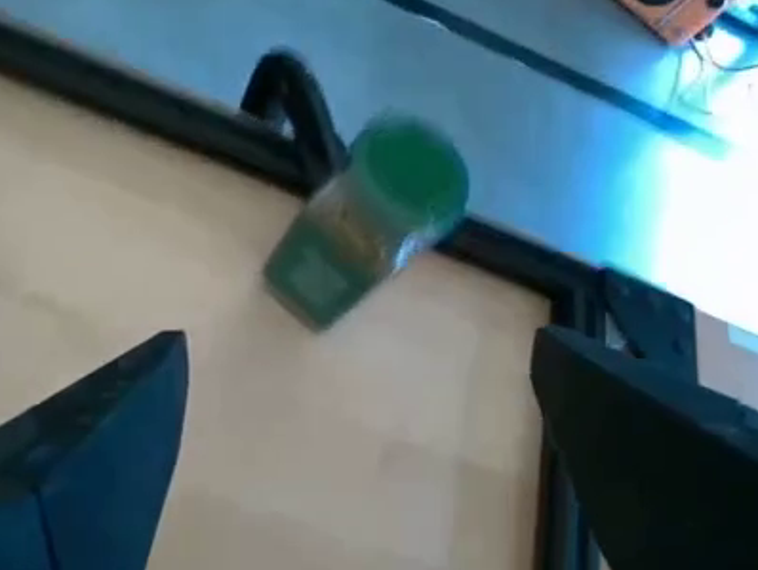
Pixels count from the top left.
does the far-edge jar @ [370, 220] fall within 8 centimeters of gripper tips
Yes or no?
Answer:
No.
